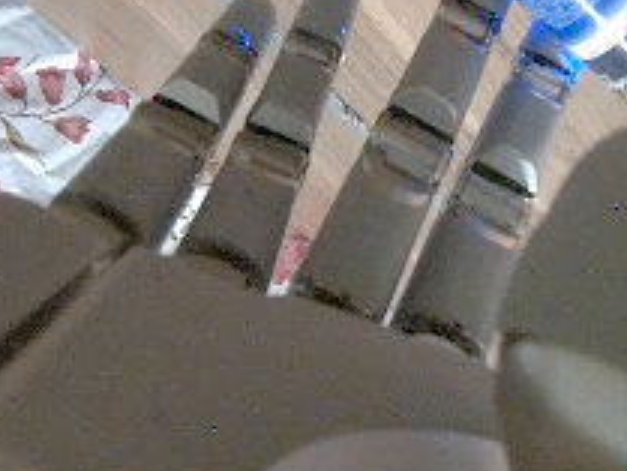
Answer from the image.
Is pixel (x=16, y=70) farther from the camera than pixel (x=277, y=190), or is it the other way around?
Pixel (x=16, y=70).
What is the distance between the camera and pixel (x=79, y=157)?
50.5 cm.
distance from camera to pixel (x=373, y=118)?
29.6 cm.
Could you work out the distance between pixel (x=277, y=190) and pixel (x=373, y=118)?
18.6 cm.
Next, the distance between pixel (x=79, y=157) and pixel (x=16, y=70).
7.0 cm.
